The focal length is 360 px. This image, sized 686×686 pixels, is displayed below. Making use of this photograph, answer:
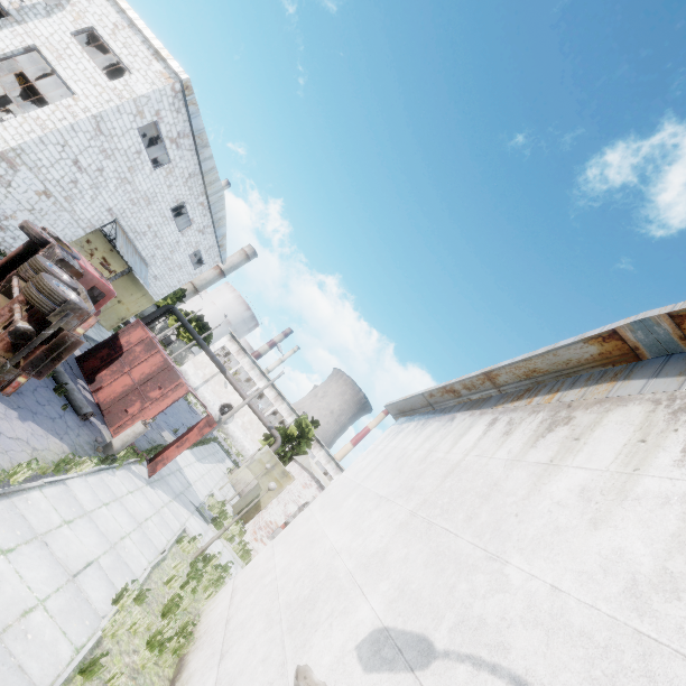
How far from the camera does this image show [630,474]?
353 cm

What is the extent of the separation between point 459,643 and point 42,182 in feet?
70.9

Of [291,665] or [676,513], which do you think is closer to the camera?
[676,513]

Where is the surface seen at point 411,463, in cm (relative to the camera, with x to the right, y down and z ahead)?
(152, 265, 789)

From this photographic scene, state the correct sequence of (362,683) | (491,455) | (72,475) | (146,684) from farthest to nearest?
(72,475)
(146,684)
(491,455)
(362,683)

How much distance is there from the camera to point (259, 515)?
860 inches

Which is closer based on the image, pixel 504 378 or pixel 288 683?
pixel 288 683

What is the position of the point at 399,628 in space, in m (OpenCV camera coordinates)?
(0.63, 3.17, 4.00)

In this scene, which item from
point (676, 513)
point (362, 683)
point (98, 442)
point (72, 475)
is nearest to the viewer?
point (676, 513)

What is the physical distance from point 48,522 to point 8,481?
1128 millimetres

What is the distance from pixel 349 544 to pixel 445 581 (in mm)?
2979

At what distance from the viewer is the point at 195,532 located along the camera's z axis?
14.0m

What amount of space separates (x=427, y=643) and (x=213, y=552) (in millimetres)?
13513

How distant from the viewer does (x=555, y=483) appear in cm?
417

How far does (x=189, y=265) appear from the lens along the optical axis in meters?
30.6

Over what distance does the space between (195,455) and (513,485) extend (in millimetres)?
24112

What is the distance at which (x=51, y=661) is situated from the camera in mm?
5294

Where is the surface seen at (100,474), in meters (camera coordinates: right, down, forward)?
(-7.16, 3.89, 10.70)

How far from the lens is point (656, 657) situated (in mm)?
2232

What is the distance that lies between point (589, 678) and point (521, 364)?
5032 mm

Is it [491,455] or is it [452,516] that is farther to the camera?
[491,455]

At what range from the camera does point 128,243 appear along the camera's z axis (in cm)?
2237

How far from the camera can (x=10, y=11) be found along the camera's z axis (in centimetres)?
1534
